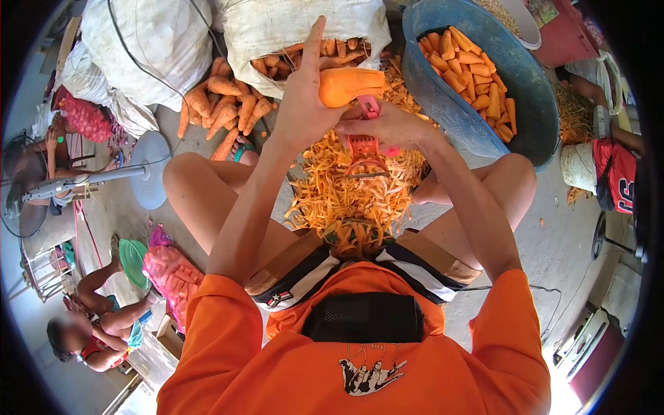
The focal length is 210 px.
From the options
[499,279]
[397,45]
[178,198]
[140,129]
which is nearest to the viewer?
[499,279]

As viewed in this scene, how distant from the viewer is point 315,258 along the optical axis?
0.429 meters

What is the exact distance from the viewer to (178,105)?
74.9cm

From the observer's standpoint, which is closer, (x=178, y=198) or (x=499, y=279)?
(x=499, y=279)

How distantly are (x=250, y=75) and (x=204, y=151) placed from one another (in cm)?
41.7

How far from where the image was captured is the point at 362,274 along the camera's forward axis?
1.250ft

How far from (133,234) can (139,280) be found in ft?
1.082

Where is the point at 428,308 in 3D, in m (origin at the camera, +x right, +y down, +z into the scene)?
(0.195, 0.188, 0.333)

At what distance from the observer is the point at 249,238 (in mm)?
282

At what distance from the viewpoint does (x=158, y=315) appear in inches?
42.27

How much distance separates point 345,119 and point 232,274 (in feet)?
0.934

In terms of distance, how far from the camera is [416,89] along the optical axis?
60.1cm

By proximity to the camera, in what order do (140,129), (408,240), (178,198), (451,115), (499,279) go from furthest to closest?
(140,129), (451,115), (408,240), (178,198), (499,279)

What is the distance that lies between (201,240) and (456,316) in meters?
1.124

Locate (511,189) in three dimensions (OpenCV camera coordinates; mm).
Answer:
(330, -34, 268)

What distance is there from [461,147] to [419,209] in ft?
1.045

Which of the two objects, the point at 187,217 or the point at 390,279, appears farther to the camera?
the point at 390,279

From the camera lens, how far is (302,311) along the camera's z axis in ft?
1.217

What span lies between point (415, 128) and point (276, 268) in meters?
0.325

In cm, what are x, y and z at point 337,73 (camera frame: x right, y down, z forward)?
(1.6, -16.0, 21.9)

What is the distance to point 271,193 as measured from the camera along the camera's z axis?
27.5 centimetres

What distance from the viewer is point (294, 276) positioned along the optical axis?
38.6 cm
